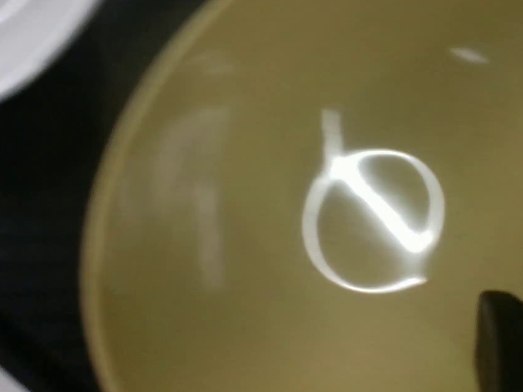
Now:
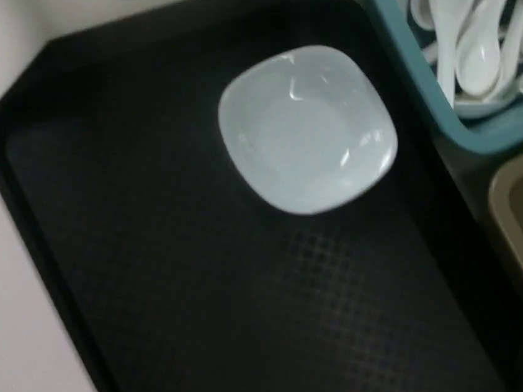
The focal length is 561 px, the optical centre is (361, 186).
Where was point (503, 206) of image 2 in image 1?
out of view
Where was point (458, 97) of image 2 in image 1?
out of view
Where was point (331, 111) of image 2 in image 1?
out of view
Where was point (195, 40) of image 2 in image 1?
out of view
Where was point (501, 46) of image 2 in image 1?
out of view
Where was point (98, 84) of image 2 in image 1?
out of view
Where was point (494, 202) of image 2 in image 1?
out of view
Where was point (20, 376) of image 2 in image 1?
out of view
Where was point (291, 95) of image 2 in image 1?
out of view
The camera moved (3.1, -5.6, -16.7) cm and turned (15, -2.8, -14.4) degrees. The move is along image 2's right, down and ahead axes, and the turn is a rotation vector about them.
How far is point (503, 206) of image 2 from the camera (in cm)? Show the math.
In image 1: out of view, so can't triangulate
Estimated depth: about 38.7 cm
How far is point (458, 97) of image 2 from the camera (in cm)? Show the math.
In image 1: out of view, so can't triangulate
Estimated depth: about 46.7 cm
